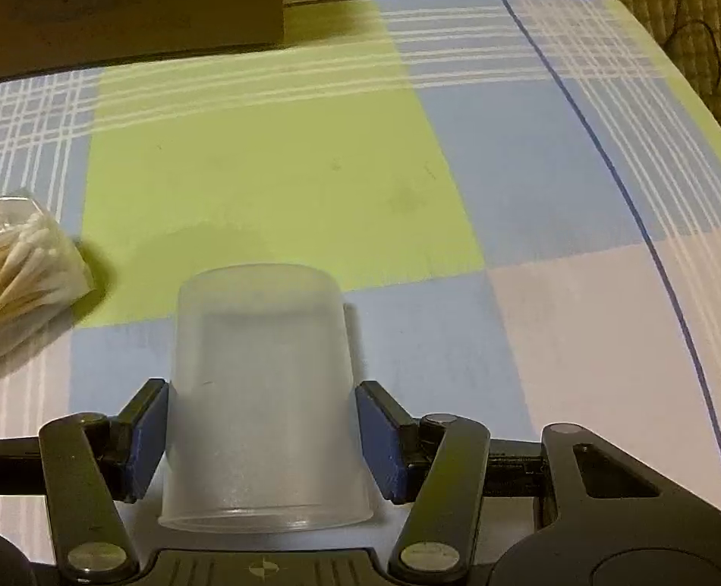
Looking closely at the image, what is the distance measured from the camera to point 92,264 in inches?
7.52

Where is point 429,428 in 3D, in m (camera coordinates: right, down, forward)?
(0.013, 0.025, 0.102)

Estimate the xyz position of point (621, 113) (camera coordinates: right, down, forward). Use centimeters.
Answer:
(12.9, -8.3, 24.5)

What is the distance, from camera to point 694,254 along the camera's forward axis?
20.8cm

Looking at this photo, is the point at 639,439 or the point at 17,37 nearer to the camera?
the point at 639,439

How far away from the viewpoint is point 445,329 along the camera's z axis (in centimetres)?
18.8

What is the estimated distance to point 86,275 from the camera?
175 millimetres

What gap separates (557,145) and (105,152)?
195 mm

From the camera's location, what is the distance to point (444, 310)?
19.1 cm

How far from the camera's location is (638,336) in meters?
0.190

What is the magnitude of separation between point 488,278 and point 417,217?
35 mm

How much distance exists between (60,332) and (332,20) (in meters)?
0.199

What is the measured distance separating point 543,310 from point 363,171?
8.6cm

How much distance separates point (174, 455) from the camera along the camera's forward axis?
0.398 feet

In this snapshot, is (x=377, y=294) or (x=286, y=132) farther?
(x=286, y=132)

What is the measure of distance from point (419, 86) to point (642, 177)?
109 mm

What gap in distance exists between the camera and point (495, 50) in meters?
0.260

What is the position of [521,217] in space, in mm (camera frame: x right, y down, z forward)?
(62, -28, 212)

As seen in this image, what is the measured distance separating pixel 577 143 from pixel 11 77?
0.282 metres

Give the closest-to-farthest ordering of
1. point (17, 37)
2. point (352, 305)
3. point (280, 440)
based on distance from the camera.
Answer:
point (280, 440)
point (352, 305)
point (17, 37)

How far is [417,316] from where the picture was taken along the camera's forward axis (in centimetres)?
18.9

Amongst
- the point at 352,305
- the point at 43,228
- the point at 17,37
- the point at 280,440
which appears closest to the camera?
the point at 280,440

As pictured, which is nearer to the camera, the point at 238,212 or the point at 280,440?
the point at 280,440
